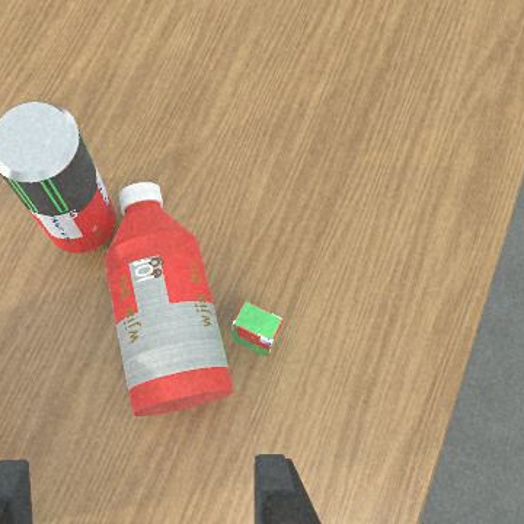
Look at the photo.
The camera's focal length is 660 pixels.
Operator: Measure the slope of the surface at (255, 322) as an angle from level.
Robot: about 0 degrees
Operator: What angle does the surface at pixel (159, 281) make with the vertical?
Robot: about 86 degrees
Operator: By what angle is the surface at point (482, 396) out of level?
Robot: about 0 degrees
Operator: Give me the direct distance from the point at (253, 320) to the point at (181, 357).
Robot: about 5.4 centimetres
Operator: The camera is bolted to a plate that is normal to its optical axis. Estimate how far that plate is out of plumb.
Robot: about 72 degrees
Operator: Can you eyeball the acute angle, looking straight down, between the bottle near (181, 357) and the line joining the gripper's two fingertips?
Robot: about 78 degrees
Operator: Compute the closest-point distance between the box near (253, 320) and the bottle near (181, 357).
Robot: about 0.8 centimetres
